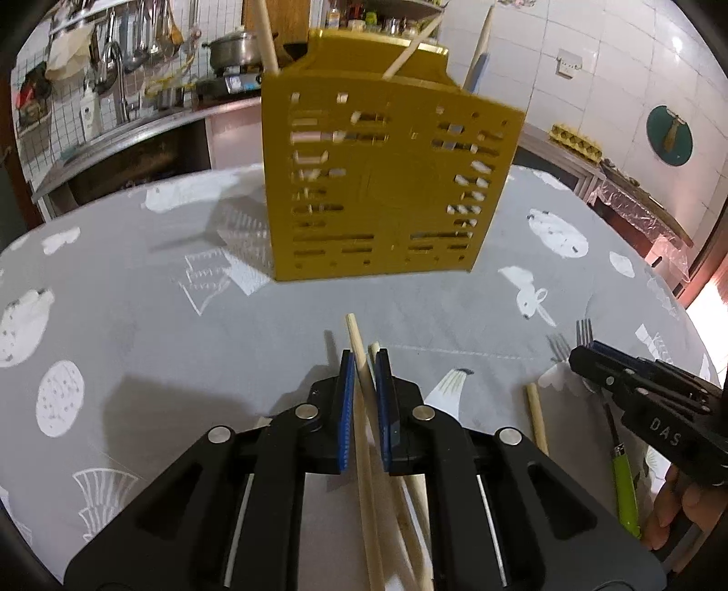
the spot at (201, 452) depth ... 5 centimetres
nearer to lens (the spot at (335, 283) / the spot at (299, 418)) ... The spot at (299, 418)
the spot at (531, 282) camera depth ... 21 centimetres
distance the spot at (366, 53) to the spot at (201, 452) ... 23 centimetres
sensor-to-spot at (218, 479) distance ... 5 centimetres
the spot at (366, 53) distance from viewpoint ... 15 centimetres
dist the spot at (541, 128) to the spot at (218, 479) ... 188 centimetres
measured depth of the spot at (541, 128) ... 122 centimetres
